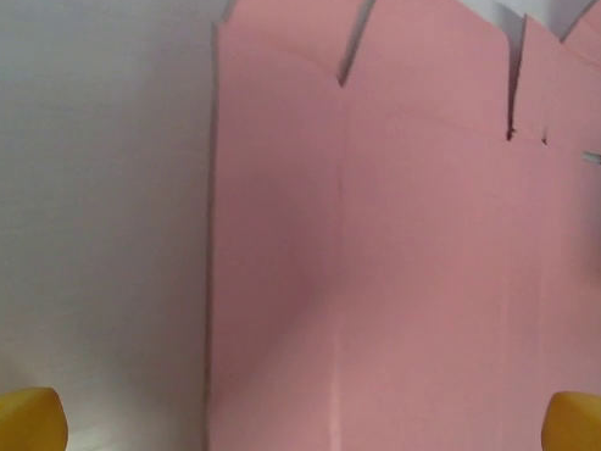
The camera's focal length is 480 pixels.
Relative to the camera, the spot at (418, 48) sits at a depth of 17 cm.
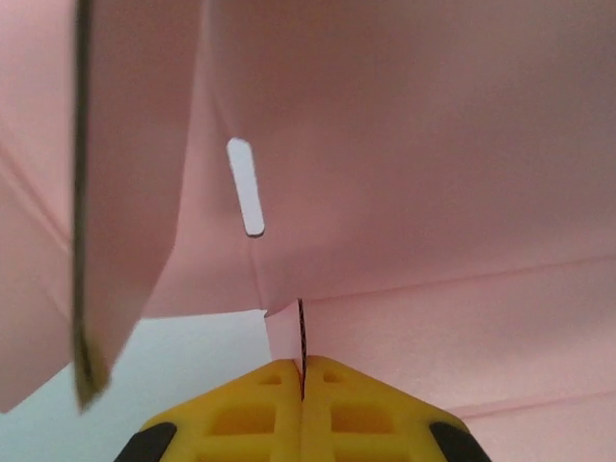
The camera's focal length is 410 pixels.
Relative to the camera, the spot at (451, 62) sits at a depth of 10 cm.
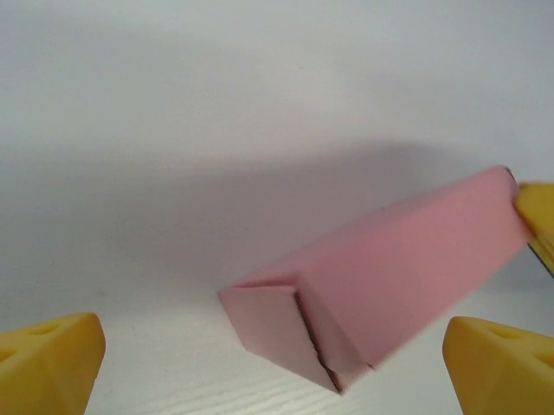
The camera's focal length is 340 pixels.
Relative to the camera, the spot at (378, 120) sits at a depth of 29 cm.
